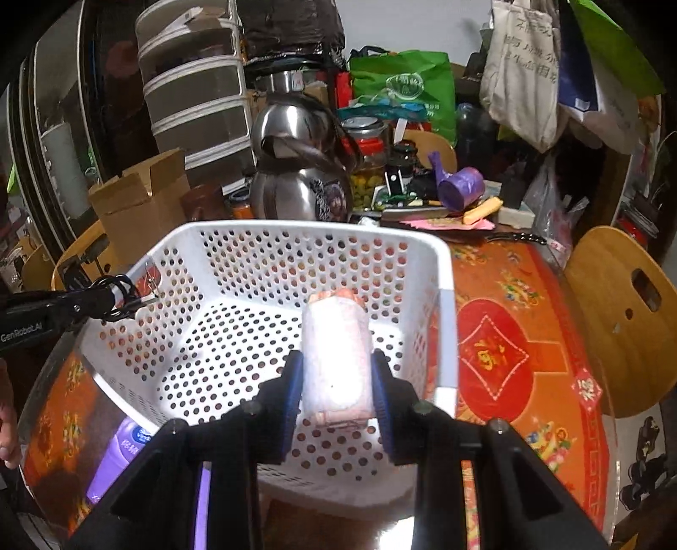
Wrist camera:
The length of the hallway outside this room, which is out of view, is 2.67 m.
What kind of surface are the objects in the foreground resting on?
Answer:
They are resting on a table with a patterned orange and red covering.
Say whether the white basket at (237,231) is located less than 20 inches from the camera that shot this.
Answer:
Yes
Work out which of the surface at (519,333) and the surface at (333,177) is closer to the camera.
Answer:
The surface at (519,333)
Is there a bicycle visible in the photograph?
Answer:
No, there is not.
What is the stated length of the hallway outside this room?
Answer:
The stated length of the hallway is 2.67 m.
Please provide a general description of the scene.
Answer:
A gripper with two jaws holds a pale, roll-shaped item over a white perforated plastic basket. Behind the basket is a clutter of household items, including a cardboard box, shiny metal containers, jars and a green bag. A wooden chair stands to the right, and several bags hang above it.
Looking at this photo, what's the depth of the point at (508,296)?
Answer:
12.2 inches
